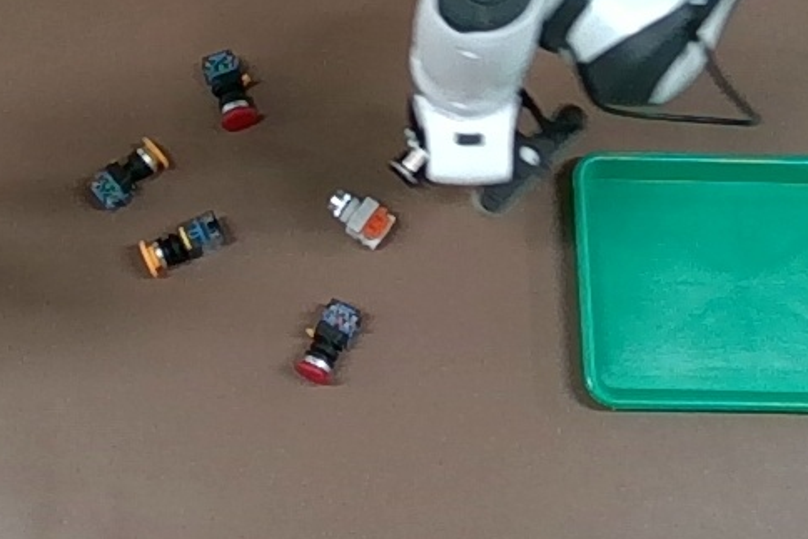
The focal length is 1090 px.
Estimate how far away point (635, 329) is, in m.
1.058
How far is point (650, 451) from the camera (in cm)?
101.6
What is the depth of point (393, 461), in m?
1.023
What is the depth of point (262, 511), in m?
1.012
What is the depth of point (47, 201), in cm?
111.9
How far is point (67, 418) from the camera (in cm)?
104.4
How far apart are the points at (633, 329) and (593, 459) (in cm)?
13.3
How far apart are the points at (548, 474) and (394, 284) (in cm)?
22.7
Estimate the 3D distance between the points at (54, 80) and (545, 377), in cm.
58.9
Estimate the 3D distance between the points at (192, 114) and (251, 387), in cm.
29.3
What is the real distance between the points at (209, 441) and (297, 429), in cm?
8.4
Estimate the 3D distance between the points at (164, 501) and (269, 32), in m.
0.495
